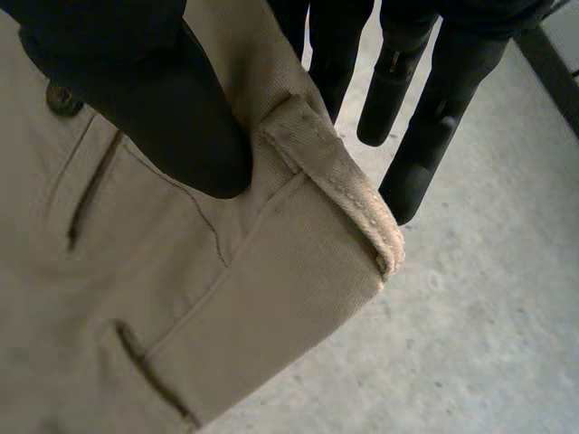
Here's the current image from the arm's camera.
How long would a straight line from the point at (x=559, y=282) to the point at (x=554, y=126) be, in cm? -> The distance is about 50.3 centimetres.
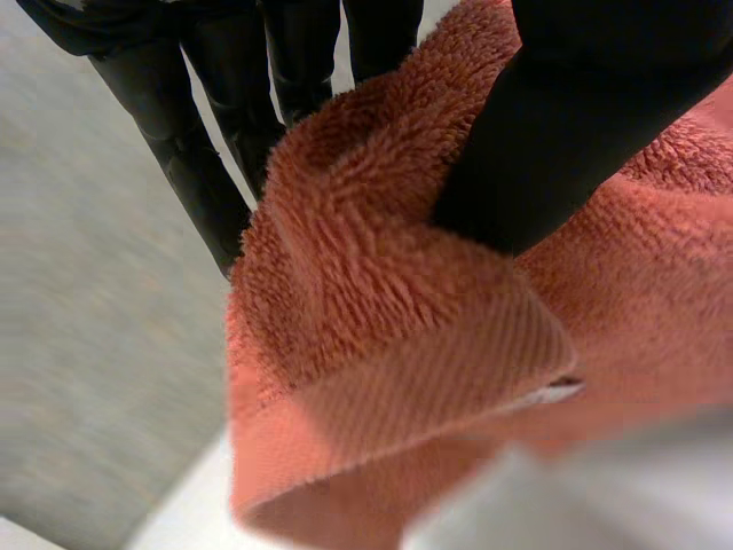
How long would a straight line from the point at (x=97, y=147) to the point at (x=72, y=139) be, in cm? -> The distance is about 2.5 centimetres.
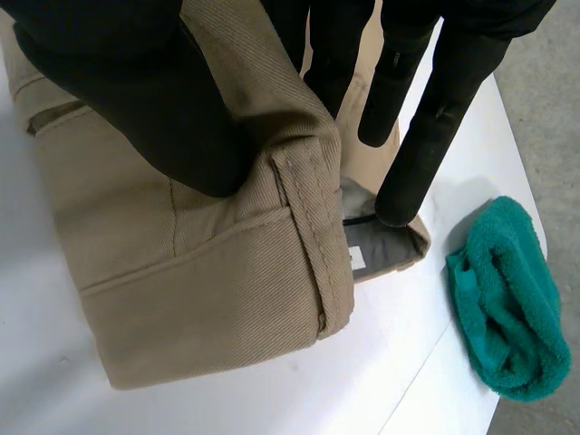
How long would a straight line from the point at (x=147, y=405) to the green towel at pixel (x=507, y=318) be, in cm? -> The distance is about 33.0 centimetres.
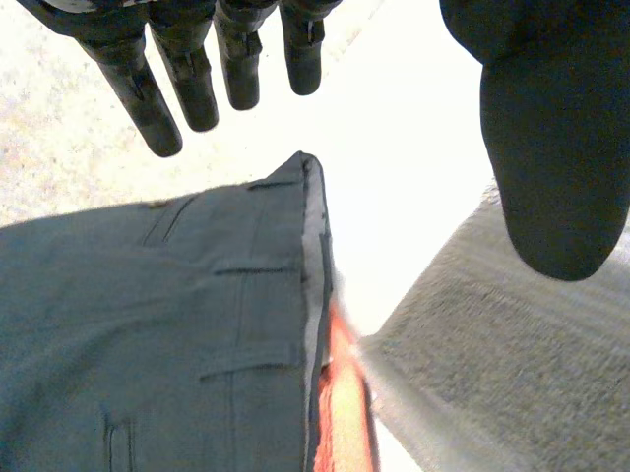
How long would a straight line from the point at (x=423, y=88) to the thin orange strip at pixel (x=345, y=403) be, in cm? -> The distance is about 25.6 centimetres.
